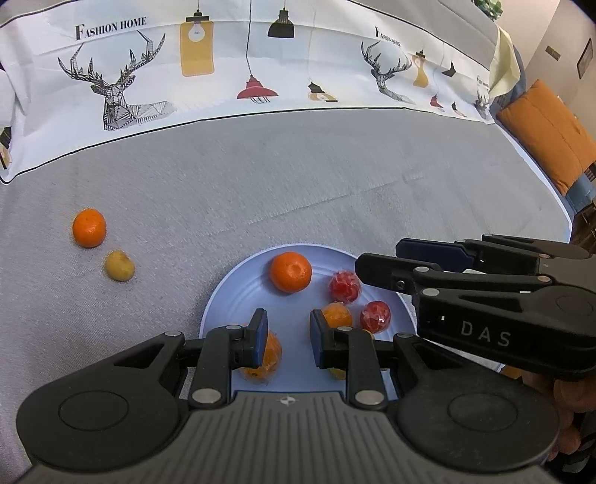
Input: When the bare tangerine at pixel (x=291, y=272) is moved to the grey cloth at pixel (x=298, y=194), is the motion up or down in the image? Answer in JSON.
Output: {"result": "up"}
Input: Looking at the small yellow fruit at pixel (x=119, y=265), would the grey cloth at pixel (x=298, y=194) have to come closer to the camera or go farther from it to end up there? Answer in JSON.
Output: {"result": "closer"}
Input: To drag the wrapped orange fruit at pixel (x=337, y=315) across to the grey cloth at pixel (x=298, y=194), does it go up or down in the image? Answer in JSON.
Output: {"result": "up"}
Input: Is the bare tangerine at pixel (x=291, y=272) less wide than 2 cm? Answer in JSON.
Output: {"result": false}
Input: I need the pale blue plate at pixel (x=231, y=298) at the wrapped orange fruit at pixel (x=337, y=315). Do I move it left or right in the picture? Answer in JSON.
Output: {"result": "right"}
